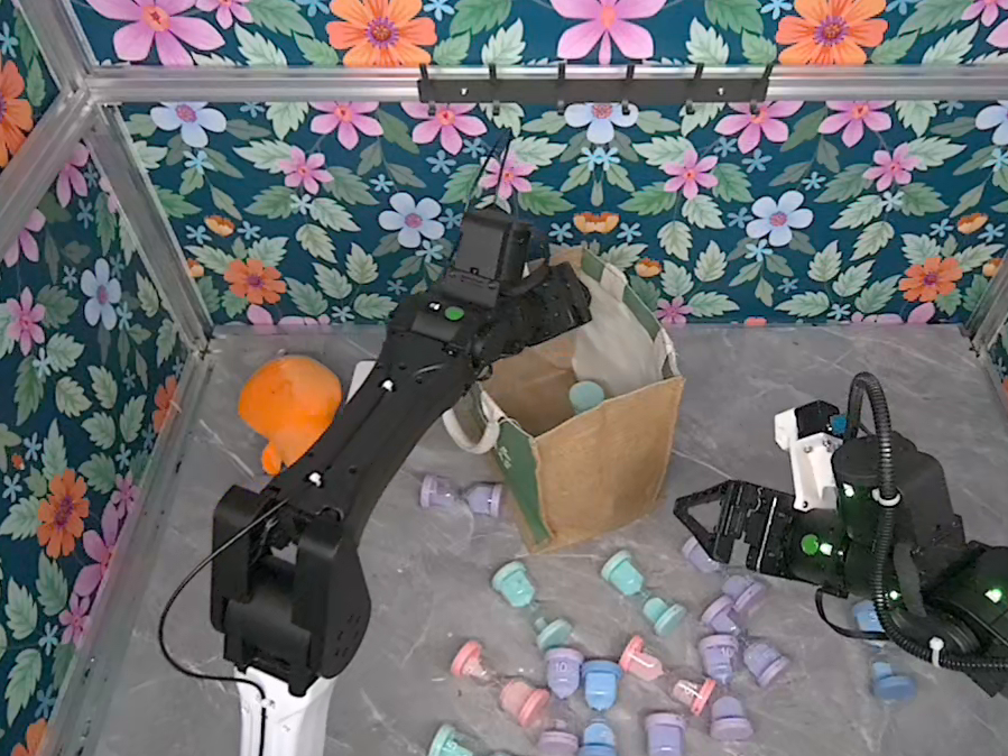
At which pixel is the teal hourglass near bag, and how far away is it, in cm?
(553, 634), 89.1 cm
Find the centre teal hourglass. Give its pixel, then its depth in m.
(619, 568), 0.952 m
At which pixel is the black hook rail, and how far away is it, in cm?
(631, 91), 93.4 cm
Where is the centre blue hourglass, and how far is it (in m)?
(600, 678), 0.877 m
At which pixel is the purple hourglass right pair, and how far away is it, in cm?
(767, 665), 87.2 cm
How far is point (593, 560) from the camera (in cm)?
98.8
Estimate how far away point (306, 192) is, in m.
1.083
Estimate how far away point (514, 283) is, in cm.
72.8
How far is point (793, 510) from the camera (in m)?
0.655
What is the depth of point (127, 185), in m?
1.033
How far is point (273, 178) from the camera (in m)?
1.067
